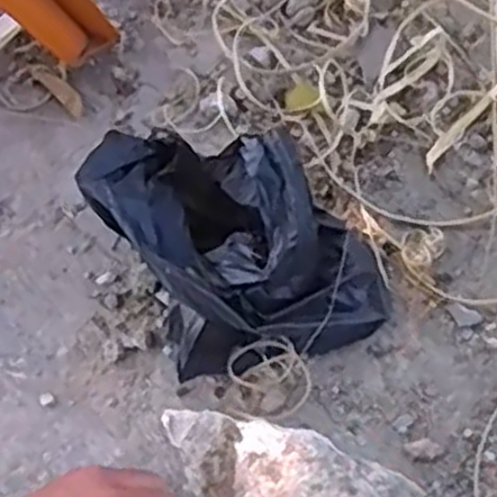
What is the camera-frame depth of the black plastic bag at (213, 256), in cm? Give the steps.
Edge pixels: (105, 134), (227, 368)
True size across the line of sight ≈ 20.2 cm
Size in pixels = √((227 − 105)² + (368 − 134)²) = 264 px
Focal length ≈ 850 px
Distance from the camera = focal length × true size / size in pixels = 850 × 20.2 / 264 = 65.0 cm
